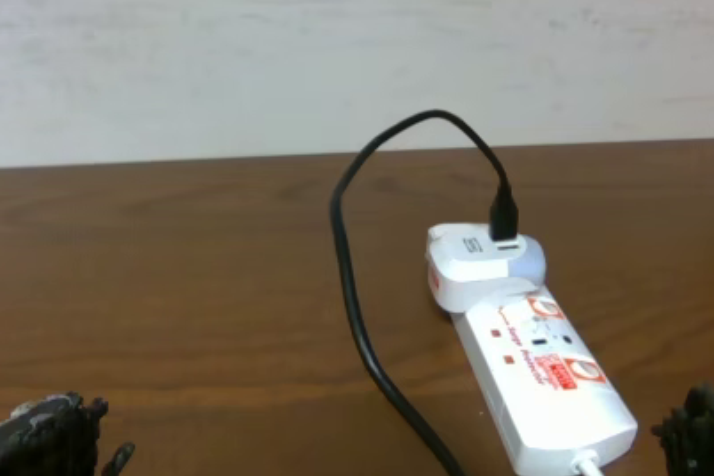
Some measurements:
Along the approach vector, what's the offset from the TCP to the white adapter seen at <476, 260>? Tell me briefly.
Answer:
Close to 25.2 cm.
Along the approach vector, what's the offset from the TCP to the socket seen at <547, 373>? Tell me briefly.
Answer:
Close to 17.0 cm.
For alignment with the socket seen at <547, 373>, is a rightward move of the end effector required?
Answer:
Yes
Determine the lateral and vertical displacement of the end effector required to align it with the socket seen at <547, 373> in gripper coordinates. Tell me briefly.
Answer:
You'd move 8.9 cm right and 11.6 cm down.
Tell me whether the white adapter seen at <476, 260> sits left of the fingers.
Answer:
No
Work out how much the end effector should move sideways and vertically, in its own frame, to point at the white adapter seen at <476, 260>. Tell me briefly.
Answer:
It's 6.3 cm right and 9.1 cm down.
